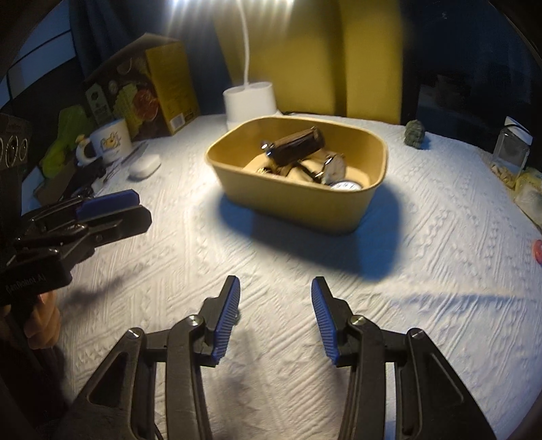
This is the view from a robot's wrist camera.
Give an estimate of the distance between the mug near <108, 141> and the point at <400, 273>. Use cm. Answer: 54.0
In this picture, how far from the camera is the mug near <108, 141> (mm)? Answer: 315
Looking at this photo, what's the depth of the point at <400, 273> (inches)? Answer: 5.5
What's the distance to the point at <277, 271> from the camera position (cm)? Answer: 16.0
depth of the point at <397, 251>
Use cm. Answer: 15.4
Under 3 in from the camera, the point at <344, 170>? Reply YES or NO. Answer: NO
